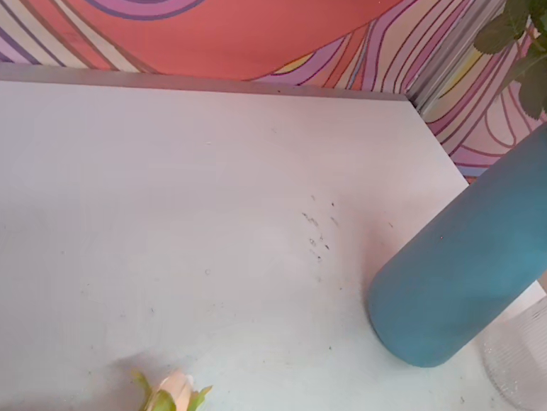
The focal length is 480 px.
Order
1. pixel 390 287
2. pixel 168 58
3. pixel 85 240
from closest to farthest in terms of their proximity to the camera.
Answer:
pixel 85 240 < pixel 390 287 < pixel 168 58

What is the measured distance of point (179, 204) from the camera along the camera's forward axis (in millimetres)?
413

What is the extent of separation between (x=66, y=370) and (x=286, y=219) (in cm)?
19.9

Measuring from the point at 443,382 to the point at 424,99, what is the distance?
0.471 m

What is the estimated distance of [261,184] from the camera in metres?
0.464

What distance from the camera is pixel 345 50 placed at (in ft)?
2.006

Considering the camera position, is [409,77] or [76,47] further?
[409,77]

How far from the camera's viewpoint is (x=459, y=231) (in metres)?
0.331

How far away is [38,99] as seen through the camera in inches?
16.64

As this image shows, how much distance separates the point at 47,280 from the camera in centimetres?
34.1

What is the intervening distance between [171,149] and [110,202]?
7.5 centimetres

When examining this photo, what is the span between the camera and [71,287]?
0.342 m

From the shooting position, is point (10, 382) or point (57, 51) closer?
point (10, 382)

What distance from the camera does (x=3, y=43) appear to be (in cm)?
44.7

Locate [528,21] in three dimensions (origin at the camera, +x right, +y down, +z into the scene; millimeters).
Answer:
(145, -101, 247)

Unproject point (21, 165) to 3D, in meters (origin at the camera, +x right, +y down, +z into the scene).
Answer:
(-0.155, -0.024, 0.383)

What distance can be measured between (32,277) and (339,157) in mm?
305

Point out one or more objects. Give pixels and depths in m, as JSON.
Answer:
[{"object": "blue vase", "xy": [475, 255], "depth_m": 0.321}]
